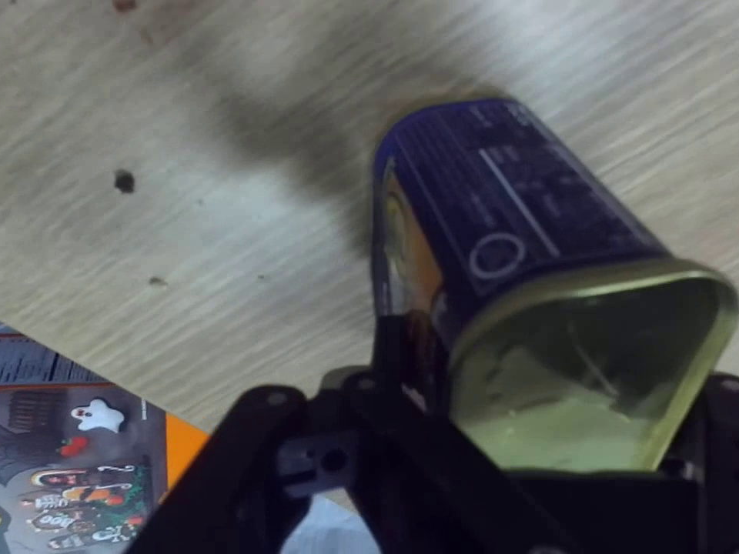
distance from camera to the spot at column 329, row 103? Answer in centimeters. 13.7 centimeters
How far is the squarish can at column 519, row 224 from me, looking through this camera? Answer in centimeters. 11.0 centimeters
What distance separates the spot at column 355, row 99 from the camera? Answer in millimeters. 137 millimeters
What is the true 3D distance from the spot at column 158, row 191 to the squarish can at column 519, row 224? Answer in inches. 3.5 inches
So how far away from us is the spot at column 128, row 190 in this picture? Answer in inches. 5.6 inches
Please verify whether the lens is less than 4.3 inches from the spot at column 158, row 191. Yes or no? no
